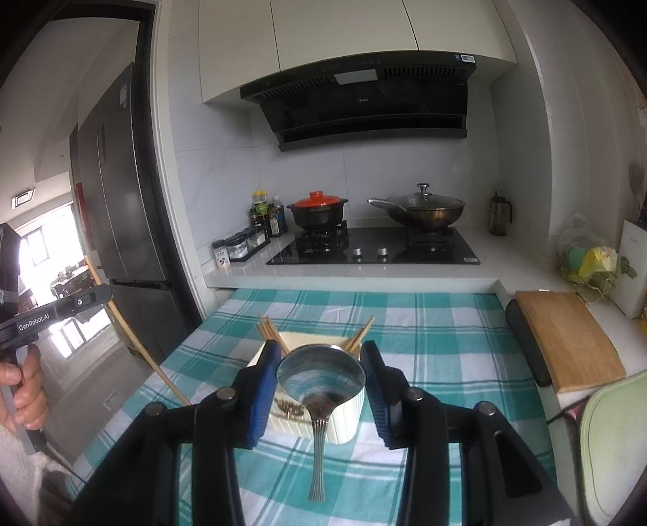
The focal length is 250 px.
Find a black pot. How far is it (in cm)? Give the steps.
Pixel: (326, 216)
Edge pixels: (294, 218), (343, 212)
Apparent span = sqrt((343 - 294)^2 + (218 - 212)^2) = 49 px
True span ≈ 19.8 cm
Depth = focal length * true span / apparent span = 250 * 19.8 / 49 = 101.0 cm
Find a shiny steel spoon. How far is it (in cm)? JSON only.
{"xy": [322, 377], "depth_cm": 11.1}
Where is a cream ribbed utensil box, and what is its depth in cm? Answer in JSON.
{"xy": [288, 417], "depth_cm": 32.7}
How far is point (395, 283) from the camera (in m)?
0.69
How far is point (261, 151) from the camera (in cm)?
120.2
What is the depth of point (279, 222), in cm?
125.8
